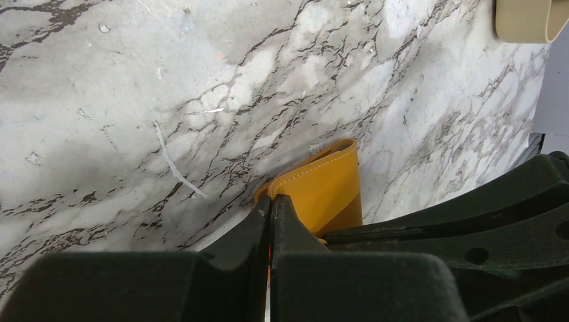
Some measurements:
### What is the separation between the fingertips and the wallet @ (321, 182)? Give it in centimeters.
3.3

